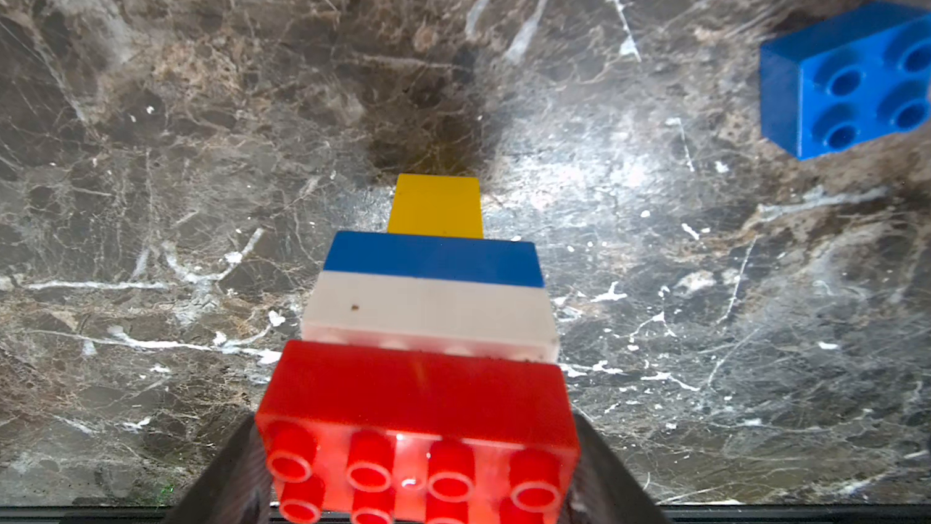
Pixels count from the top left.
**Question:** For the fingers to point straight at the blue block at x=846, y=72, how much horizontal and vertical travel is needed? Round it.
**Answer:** 12 centimeters right and 7 centimeters up

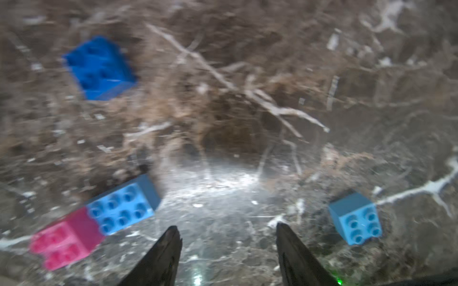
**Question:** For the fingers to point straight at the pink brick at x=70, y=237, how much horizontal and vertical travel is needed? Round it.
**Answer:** 12 centimeters left and 3 centimeters down

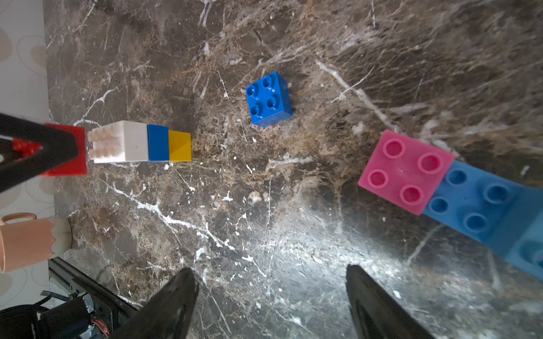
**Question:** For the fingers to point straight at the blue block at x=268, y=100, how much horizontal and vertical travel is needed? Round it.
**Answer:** 0 centimeters left and 7 centimeters up

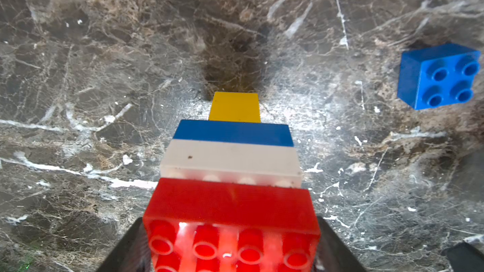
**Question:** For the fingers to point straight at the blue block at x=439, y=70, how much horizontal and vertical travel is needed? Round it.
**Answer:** 12 centimeters right and 4 centimeters up

